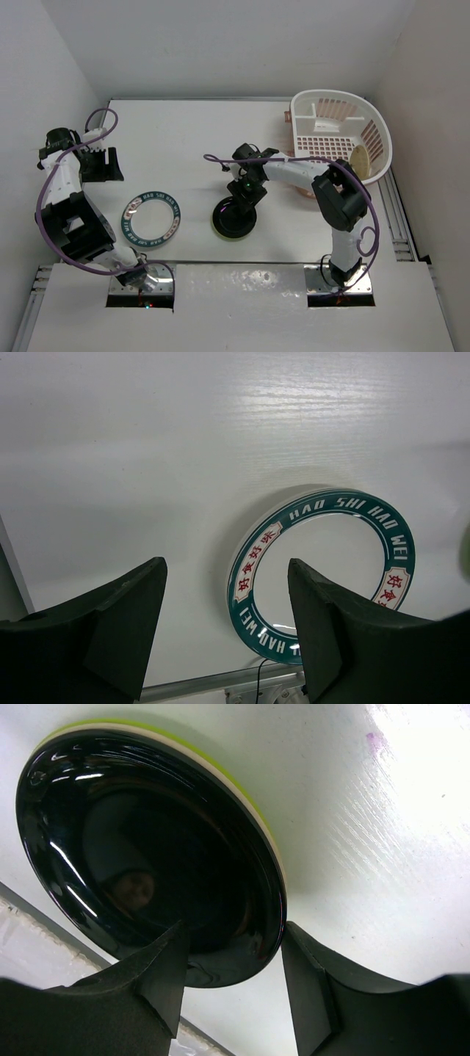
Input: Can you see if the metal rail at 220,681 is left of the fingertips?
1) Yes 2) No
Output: 1)
